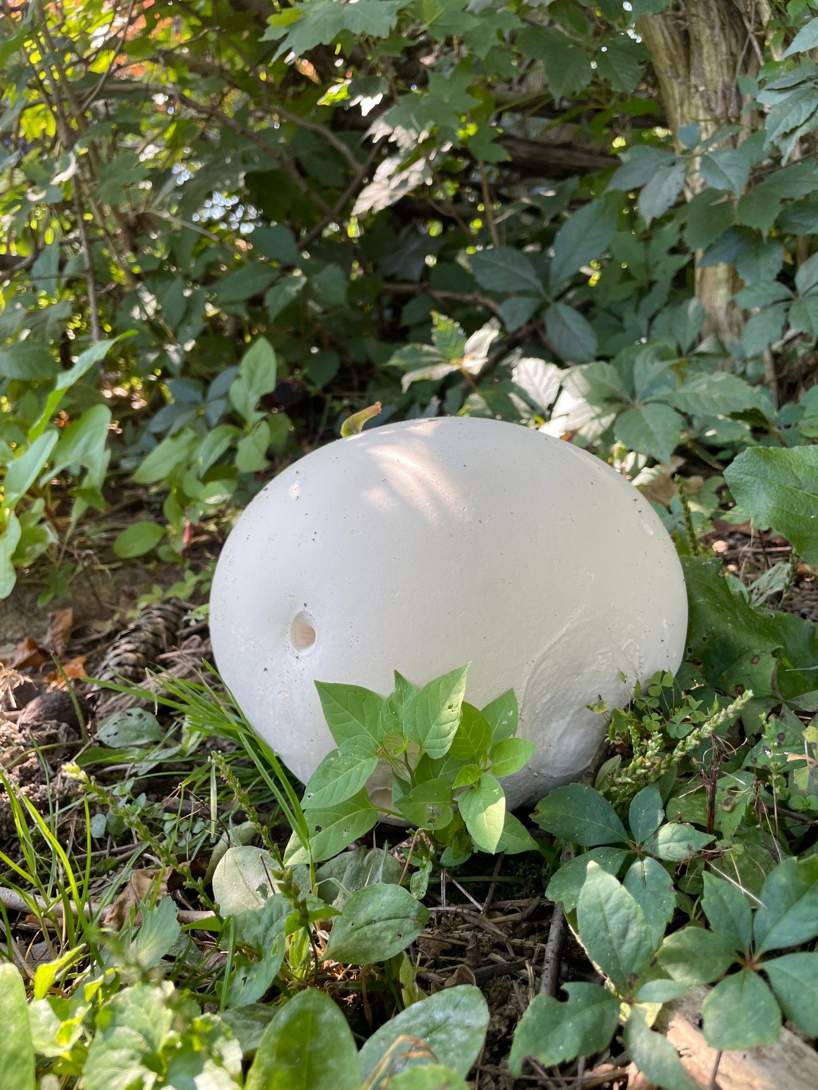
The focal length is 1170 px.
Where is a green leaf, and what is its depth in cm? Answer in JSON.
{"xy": [613, 928], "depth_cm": 51.0}
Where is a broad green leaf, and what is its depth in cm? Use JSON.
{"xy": [434, 1029], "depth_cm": 49.6}
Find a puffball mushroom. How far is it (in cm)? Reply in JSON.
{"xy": [449, 586], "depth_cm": 60.5}
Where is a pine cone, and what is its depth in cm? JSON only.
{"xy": [143, 642], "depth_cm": 87.3}
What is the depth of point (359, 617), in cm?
60.5
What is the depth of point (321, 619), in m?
0.615
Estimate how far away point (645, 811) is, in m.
0.576
